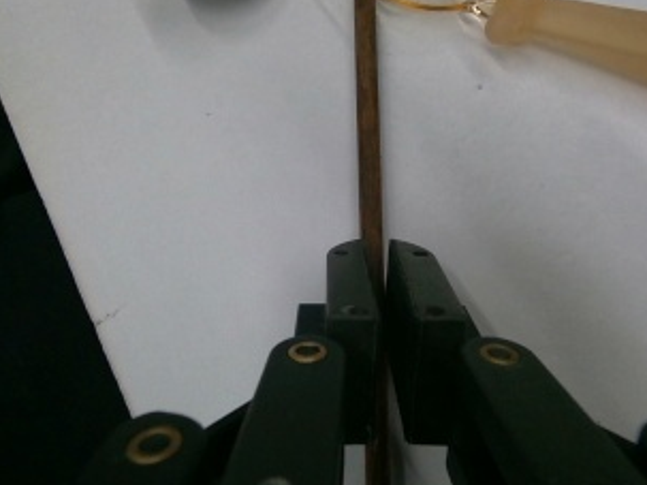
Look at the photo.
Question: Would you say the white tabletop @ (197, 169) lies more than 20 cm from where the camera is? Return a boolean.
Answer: false

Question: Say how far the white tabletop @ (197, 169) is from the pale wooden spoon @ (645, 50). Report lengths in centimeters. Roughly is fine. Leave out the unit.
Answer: 12

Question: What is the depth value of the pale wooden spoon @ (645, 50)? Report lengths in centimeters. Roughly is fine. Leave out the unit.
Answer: 11

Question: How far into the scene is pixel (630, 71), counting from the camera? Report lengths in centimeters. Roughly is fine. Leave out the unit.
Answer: 12

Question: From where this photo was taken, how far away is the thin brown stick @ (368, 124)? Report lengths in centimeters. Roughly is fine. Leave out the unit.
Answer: 12

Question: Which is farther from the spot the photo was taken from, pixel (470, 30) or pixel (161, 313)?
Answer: pixel (470, 30)

